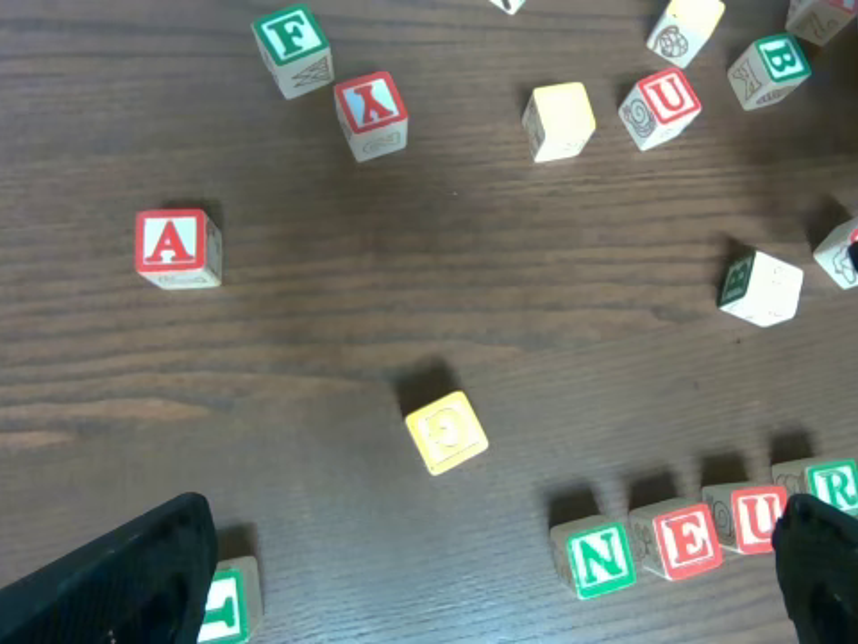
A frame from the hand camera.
Turn the picture a full 360 degrees. Is the green-lettered cube located at (587, 539) now to the right or left of the yellow-faced cube located at (447, 435)? -> right
Project the centers of the green-lettered cube located at (587, 539) and the yellow-faced cube located at (447, 435) onto the image's horizontal axis. Which end of the resulting interval, right or left, comes from the green-lettered cube located at (587, 539)? -> right
